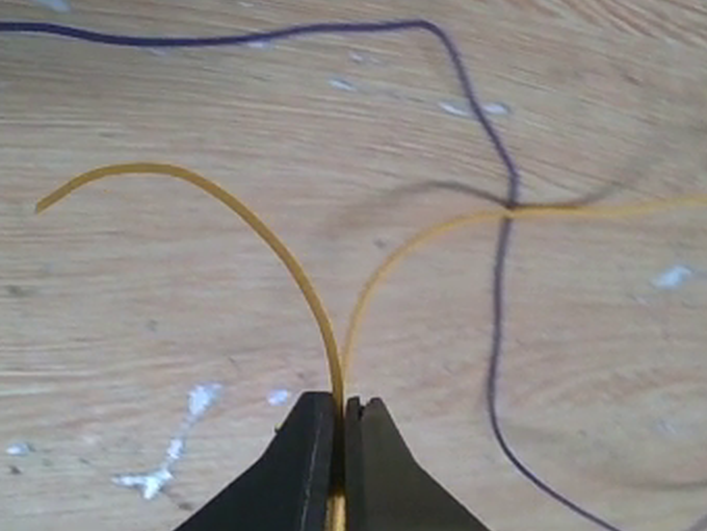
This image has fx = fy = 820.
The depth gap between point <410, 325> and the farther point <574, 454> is 47mm.
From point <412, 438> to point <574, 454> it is 76mm.
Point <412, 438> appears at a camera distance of 273mm.
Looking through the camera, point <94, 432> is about 224mm away.
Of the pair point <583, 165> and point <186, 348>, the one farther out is point <583, 165>.
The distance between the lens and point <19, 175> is 200mm.
